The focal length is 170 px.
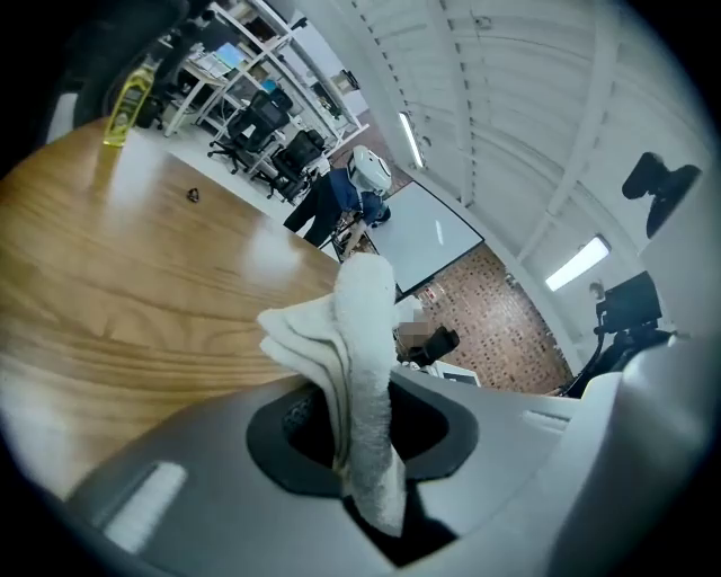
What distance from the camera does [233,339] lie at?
0.209 m

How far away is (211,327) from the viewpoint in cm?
18.7

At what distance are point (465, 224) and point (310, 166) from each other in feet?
8.586

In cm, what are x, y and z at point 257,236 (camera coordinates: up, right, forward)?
(12.5, -25.9, 38.2)

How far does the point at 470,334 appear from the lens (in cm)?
238.9

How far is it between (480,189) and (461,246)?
223.7 centimetres

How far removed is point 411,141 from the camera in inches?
101.93

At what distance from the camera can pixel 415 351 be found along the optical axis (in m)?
2.261

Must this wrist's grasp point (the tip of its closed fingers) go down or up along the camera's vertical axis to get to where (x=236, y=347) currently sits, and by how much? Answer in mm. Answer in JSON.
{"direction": "down", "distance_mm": 36}

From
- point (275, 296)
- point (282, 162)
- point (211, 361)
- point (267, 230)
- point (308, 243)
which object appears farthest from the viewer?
point (282, 162)

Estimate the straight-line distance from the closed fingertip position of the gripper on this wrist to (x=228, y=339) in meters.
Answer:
0.218

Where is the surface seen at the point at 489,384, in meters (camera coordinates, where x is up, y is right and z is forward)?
(-1.522, 1.974, 2.018)

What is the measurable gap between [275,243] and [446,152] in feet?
12.122

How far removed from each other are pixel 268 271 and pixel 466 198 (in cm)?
386.4

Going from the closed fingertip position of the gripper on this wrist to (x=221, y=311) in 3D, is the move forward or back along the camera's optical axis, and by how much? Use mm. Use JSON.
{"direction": "forward", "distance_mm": 103}

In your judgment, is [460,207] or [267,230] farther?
[460,207]

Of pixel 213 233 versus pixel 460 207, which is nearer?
pixel 213 233

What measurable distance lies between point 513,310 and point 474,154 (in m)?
2.571

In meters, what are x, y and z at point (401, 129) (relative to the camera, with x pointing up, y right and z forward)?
(3.584, 0.938, 3.013)

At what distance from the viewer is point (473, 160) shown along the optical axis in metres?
2.125

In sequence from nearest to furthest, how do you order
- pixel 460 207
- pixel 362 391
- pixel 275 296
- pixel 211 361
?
1. pixel 362 391
2. pixel 211 361
3. pixel 275 296
4. pixel 460 207

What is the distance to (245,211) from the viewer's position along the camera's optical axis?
383 millimetres

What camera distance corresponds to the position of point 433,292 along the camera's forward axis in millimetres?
2563

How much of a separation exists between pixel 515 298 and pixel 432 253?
2.111 meters

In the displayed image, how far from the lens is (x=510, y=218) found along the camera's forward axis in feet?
7.172

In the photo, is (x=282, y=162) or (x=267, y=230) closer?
(x=267, y=230)

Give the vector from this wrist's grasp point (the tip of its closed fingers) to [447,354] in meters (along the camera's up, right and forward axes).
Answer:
(-1.047, 1.385, 2.327)
